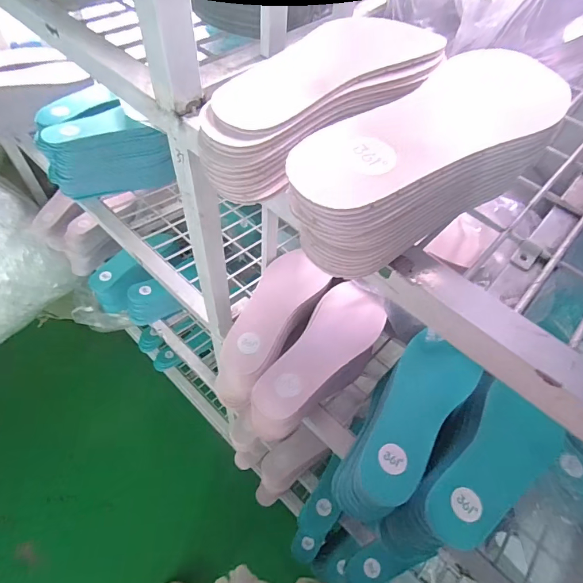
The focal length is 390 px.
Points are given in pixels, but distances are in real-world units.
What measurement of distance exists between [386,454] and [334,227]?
0.27 metres

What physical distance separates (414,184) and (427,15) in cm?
24.9

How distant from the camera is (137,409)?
1613 millimetres

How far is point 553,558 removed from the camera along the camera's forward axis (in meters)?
0.43

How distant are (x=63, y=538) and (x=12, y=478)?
281mm

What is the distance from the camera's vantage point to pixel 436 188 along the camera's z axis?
0.19m

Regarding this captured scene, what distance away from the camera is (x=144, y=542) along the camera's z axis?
1.46 meters

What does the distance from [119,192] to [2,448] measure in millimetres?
1243

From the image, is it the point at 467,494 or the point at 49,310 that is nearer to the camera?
the point at 467,494

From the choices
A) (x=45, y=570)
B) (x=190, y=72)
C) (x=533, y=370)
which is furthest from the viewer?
(x=45, y=570)

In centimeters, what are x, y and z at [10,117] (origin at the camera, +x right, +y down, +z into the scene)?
(-56.1, -34.7, 77.7)

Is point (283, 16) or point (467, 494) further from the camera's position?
point (467, 494)

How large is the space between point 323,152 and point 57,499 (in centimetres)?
173.0

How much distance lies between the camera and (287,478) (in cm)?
75.0

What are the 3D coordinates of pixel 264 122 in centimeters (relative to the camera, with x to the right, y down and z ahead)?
(-1.5, -9.5, 21.9)

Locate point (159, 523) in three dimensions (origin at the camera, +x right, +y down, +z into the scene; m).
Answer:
(-0.502, 0.883, 1.479)

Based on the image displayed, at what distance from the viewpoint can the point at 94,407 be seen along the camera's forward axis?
5.136ft

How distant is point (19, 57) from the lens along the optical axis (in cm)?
82.3

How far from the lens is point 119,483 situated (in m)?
1.53

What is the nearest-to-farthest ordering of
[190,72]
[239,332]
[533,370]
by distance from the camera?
1. [533,370]
2. [190,72]
3. [239,332]

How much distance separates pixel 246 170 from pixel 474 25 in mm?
216

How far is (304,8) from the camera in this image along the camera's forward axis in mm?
352

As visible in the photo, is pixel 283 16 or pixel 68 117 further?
pixel 68 117
